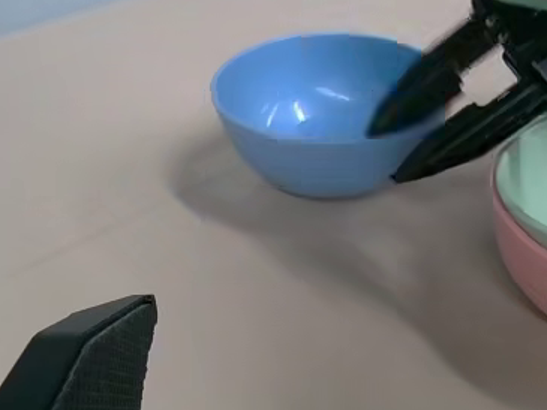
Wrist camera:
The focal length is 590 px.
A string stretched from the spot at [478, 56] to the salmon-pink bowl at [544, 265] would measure 4.7 in.
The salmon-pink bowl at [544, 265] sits 8.2 in from the camera.
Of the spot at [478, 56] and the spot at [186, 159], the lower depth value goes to the spot at [478, 56].
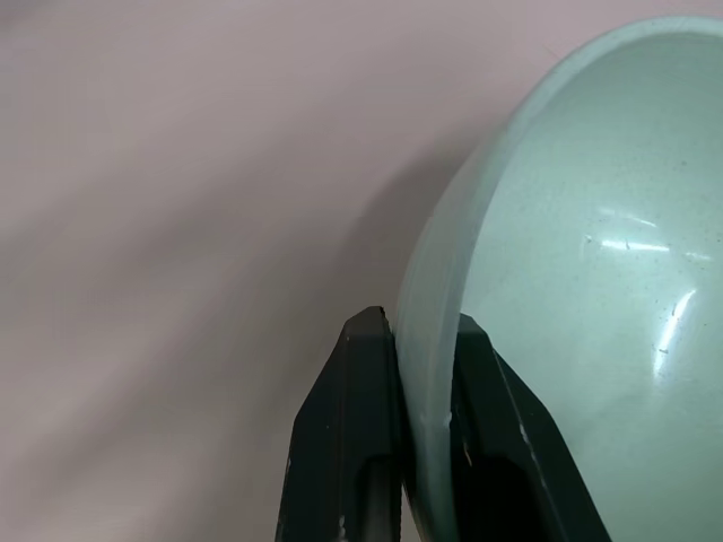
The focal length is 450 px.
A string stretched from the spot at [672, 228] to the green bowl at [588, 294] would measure 1.4 in.
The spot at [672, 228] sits 5.2 in from the camera.
